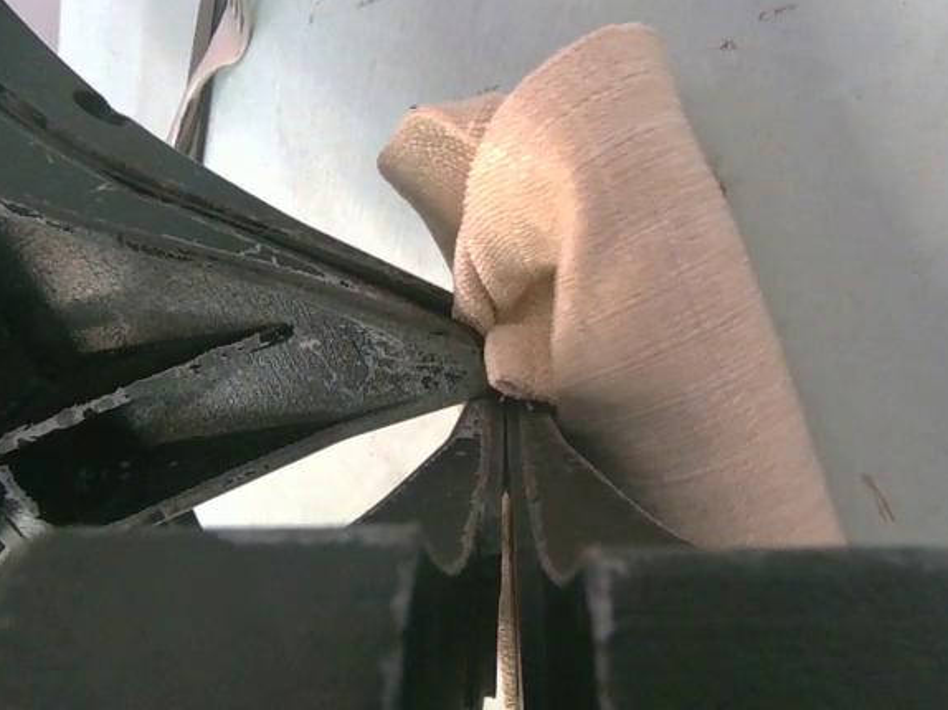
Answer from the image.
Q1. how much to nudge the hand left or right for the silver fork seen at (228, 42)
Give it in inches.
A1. For the silver fork seen at (228, 42): 4.1 inches left.

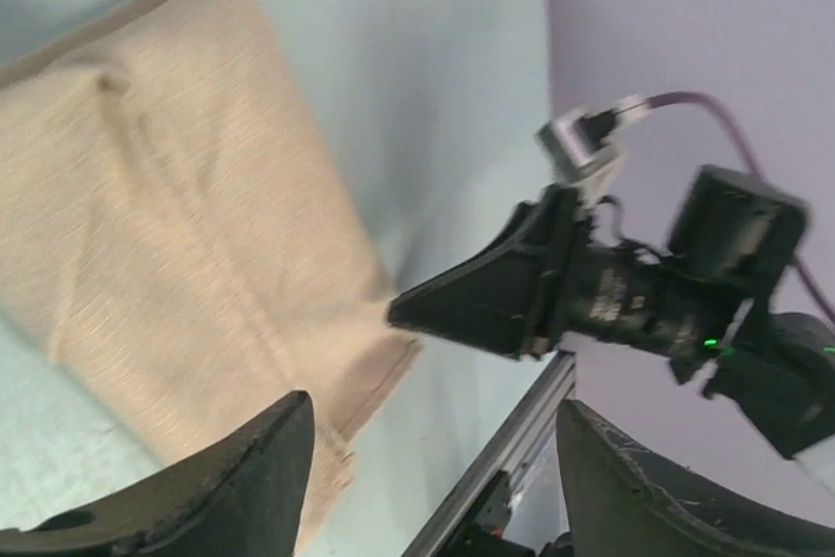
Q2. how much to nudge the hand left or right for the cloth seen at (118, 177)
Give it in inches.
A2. For the cloth seen at (118, 177): 5.0 inches left.

